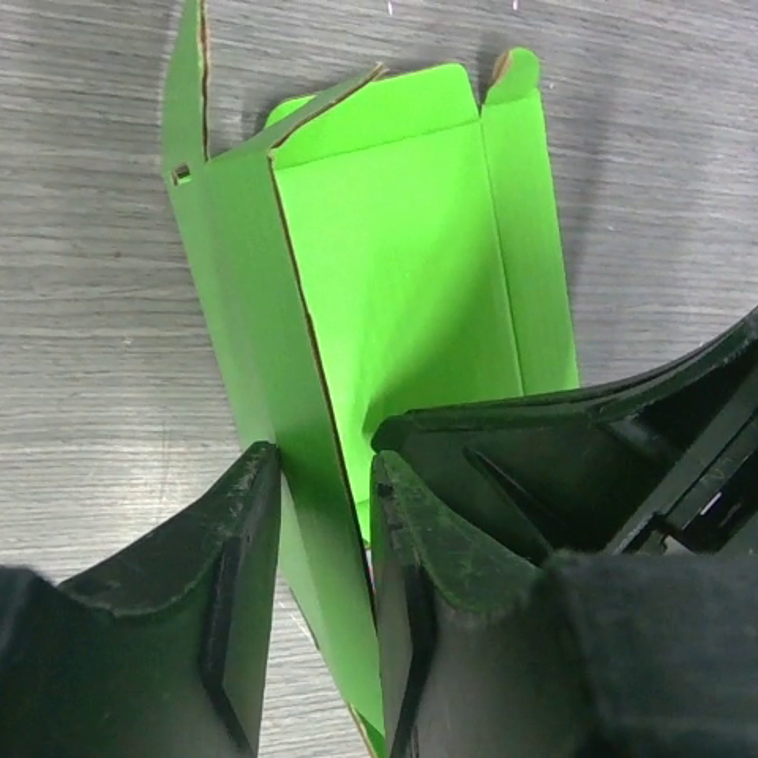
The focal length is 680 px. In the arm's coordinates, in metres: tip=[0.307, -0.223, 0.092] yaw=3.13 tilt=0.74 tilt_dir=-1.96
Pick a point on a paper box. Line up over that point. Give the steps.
Paper box: at (400, 267)
Where the gripper would land: (321, 465)
Gap right in the picture ≈ 0.049 m
Gap up in the picture ≈ 0.041 m
Picture right, in the arm's axes = (cos(yaw), sin(yaw)) = (cos(3.13), sin(3.13)) = (-1.000, 0.012)
Picture up, in the arm's axes = (-sin(yaw), cos(yaw)) = (-0.012, -1.000)
Move = gap right × picture right + gap up × picture up = 0.049 × (-1.000, 0.012) + 0.041 × (-0.012, -1.000) = (-0.049, -0.040) m
Target = tip + move = (0.307, -0.223) + (-0.049, -0.040) = (0.258, -0.263) m
Distance to move = √((-0.049)² + (-0.040)²) = 0.063 m
Lined up already (within 0.02 m)? 0.063 ≥ 0.02, so no
